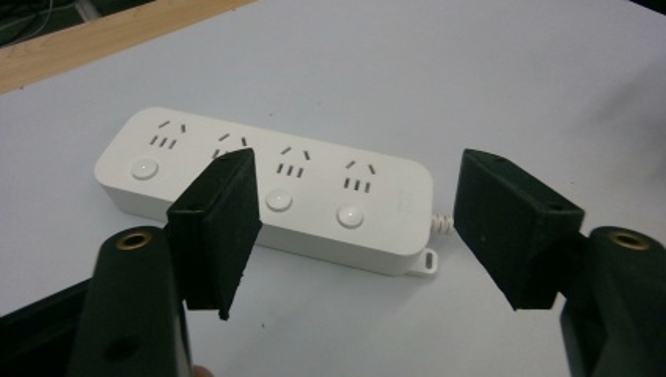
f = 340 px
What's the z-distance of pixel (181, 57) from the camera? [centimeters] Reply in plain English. The distance from the camera to pixel (181, 57) is 31.4 cm.
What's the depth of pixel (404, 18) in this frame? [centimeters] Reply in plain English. Along the camera's viewing axis, pixel (404, 18) is 36.9 cm out.
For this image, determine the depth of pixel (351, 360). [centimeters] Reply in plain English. Along the camera's viewing axis, pixel (351, 360) is 18.2 cm out.
